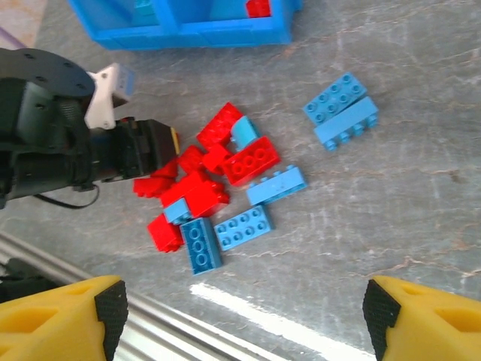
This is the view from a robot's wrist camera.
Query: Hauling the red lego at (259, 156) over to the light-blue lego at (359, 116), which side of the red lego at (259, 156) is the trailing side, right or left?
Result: Left.
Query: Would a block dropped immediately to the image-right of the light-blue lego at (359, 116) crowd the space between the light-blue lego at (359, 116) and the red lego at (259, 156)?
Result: No.
